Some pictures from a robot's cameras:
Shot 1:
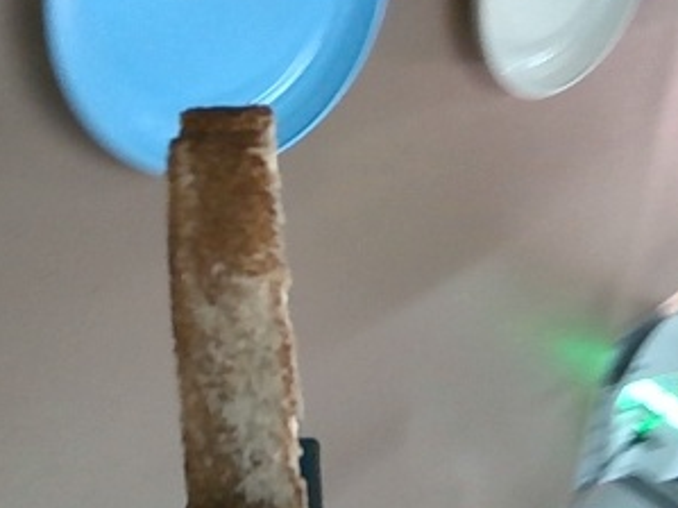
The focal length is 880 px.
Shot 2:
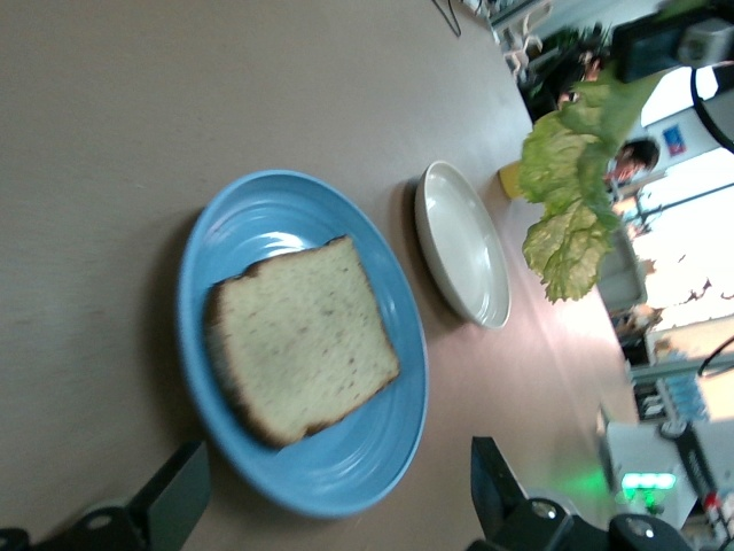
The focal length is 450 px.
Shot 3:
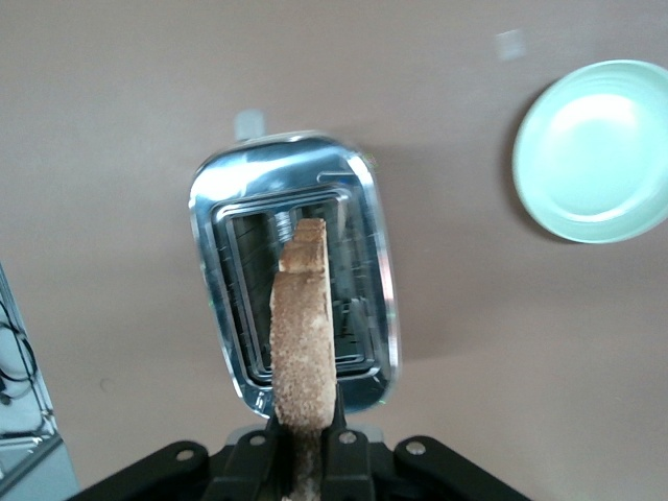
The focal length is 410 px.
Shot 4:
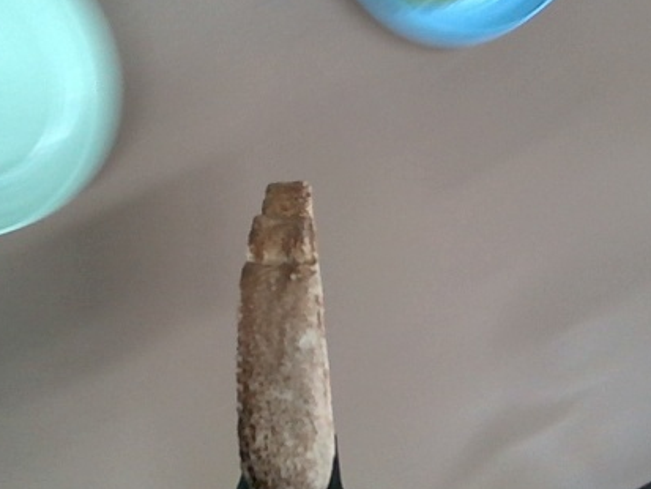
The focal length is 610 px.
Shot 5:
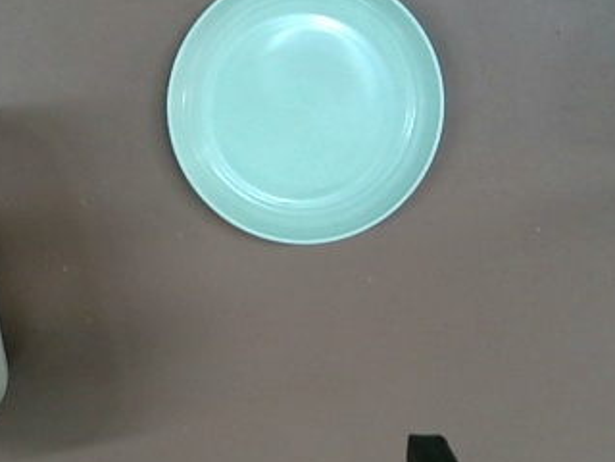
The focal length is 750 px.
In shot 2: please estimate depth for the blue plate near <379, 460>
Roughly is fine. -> Estimated at 0.27 metres.
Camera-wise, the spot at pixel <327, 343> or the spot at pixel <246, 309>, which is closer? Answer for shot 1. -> It's the spot at pixel <246, 309>.
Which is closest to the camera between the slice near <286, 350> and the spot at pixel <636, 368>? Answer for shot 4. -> I'd say the slice near <286, 350>.
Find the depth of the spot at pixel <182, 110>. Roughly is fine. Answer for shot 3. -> Looks like 0.48 metres.
